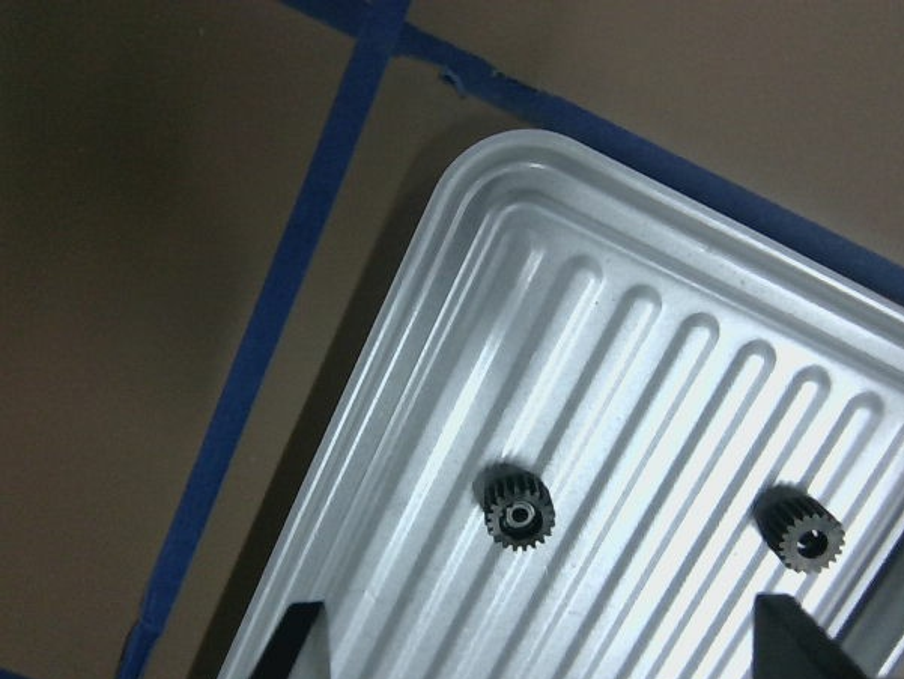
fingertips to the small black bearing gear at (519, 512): 2.4 in
